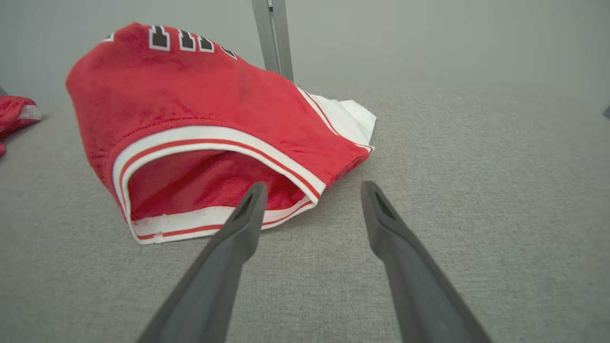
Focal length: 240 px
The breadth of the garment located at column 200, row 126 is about 16.9 cm.
